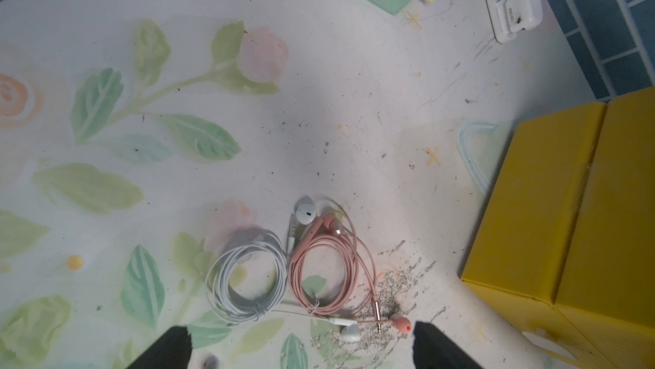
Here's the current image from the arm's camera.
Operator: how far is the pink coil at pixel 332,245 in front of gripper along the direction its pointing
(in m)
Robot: 0.106 m ahead.
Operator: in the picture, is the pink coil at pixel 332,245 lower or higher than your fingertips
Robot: In the picture, the pink coil at pixel 332,245 appears higher than the fingertips.
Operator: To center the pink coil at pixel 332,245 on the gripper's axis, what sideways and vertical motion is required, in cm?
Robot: To center the pink coil at pixel 332,245 on the tool axis, the gripper moves 2.7 cm to the right and 4.9 cm down.
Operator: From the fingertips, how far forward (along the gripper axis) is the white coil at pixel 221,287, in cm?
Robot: The white coil at pixel 221,287 is 6.4 cm ahead.
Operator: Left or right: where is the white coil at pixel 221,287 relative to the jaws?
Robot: Pretty sure it's left.
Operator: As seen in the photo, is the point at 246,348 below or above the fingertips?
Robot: In the photo, the point at 246,348 is below the fingertips.
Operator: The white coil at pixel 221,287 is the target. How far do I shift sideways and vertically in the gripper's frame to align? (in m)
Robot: It's 0.055 m to the left and 0.049 m down in the gripper's frame.
